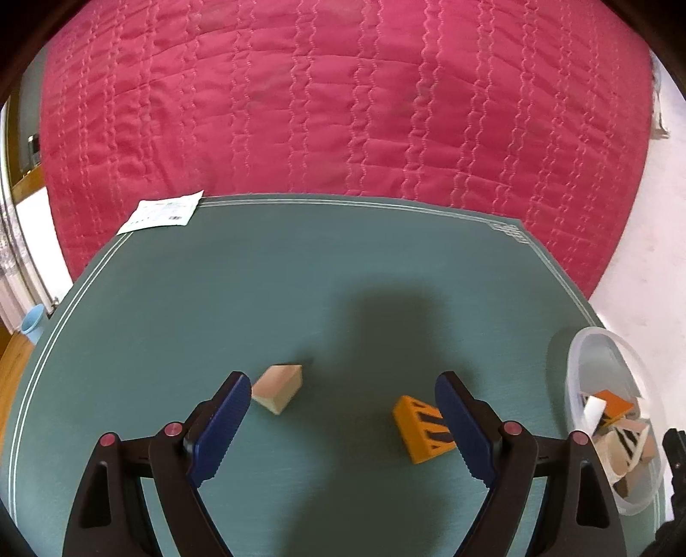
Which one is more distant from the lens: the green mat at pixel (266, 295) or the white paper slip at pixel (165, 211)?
the white paper slip
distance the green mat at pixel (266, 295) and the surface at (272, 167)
roughly 0.273 metres
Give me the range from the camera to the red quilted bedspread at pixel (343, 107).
roughly 0.339 metres
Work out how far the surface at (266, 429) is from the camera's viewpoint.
roughly 0.155 metres
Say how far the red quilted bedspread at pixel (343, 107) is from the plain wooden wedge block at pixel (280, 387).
roughly 0.408 metres
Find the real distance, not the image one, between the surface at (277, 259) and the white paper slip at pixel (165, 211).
roughly 0.254 metres
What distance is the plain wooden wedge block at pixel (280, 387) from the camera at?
roughly 0.157 metres
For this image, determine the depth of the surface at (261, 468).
roughly 0.135 metres
